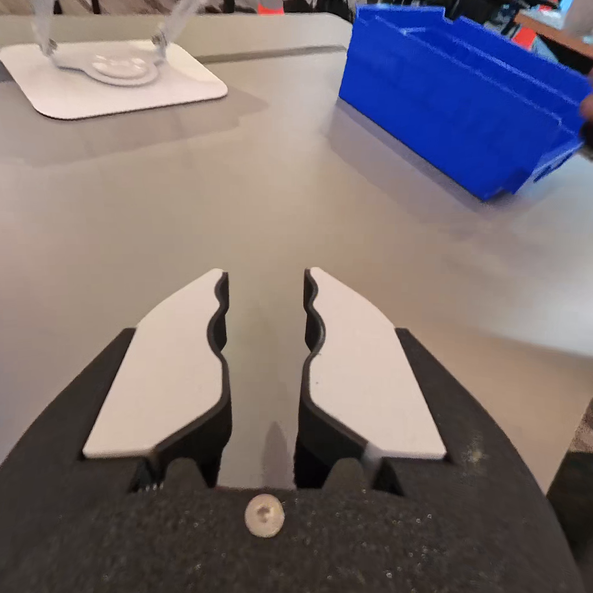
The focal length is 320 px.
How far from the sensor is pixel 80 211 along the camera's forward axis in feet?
0.79

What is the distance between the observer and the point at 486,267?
333 mm

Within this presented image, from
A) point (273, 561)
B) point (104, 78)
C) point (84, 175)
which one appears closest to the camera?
point (273, 561)

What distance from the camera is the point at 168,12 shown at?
2.40 m

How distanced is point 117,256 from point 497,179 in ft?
1.33

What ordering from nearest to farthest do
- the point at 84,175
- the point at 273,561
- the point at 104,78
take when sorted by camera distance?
the point at 273,561, the point at 84,175, the point at 104,78

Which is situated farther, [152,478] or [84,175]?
[84,175]

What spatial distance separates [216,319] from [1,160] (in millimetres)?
301

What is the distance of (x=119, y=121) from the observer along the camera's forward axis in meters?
0.32

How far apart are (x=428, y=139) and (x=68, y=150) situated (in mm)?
407

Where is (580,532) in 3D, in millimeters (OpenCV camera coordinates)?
(210, 176, 258)

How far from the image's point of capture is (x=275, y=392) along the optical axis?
0.663 ft

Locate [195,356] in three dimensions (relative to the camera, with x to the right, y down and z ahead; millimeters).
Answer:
(-27, 16, 81)

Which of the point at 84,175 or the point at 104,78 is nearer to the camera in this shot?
the point at 84,175

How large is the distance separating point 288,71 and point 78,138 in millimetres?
354

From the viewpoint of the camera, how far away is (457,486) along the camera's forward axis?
5.9 cm

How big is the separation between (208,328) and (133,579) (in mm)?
58

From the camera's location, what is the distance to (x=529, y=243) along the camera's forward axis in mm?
378

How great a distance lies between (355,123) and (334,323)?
1.436ft

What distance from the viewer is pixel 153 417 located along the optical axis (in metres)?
0.07

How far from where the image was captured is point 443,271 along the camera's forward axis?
312mm

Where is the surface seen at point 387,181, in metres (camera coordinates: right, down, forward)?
(0.103, -0.134, 0.382)
